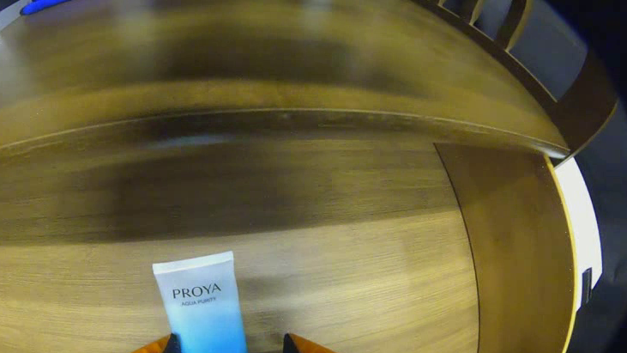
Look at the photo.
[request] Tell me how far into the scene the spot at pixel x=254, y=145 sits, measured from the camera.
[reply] 20.4 centimeters
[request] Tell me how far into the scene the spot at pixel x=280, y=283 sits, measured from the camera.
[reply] 15.6 centimeters
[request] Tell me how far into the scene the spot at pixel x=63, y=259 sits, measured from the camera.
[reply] 11.8 centimeters
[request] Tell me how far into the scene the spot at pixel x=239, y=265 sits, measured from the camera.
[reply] 15.5 centimeters
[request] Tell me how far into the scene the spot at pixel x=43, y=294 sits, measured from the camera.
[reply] 10.0 centimeters
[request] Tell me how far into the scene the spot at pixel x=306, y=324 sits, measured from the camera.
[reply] 14.7 centimeters
